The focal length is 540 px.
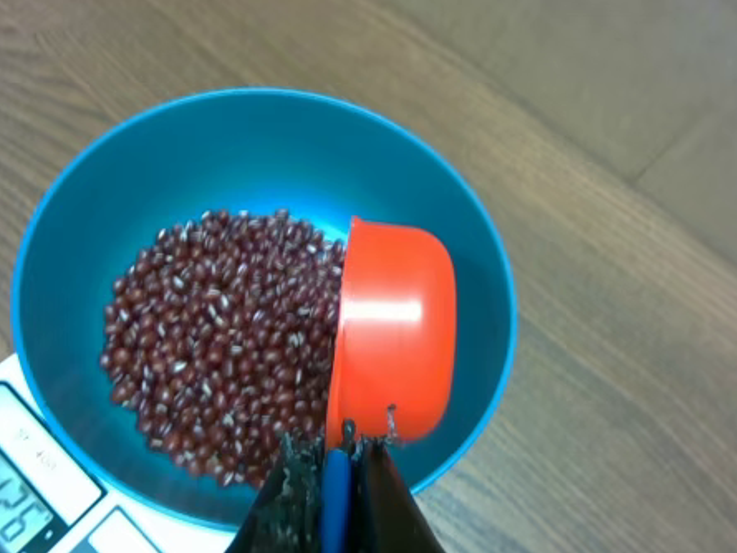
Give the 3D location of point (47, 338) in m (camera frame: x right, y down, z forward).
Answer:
(-0.105, 0.020, 0.171)

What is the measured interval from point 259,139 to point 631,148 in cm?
28.4

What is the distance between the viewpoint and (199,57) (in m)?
0.366

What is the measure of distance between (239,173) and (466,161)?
0.611ft

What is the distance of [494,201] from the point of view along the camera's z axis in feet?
1.192

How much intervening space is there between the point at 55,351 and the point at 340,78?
285 mm

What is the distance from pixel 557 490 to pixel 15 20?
437mm

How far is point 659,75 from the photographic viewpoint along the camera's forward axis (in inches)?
13.78

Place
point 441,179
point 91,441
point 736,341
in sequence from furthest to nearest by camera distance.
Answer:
1. point 736,341
2. point 441,179
3. point 91,441

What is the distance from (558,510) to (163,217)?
0.237m

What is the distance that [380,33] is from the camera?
1.391ft

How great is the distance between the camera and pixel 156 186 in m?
0.223

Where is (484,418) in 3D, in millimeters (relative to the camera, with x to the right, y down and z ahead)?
(36, 45, 171)

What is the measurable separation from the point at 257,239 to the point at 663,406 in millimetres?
249

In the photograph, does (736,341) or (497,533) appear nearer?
(497,533)

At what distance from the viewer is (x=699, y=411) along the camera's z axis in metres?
0.319

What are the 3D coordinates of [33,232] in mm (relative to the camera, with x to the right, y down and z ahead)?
(-108, -14, 169)

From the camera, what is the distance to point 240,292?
22.3cm

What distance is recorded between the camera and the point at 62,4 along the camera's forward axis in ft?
1.185

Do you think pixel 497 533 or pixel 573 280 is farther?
pixel 573 280

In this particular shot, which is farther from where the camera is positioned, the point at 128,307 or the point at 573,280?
the point at 573,280

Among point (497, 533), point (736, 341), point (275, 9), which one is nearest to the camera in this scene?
point (497, 533)

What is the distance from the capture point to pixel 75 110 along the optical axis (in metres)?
0.320
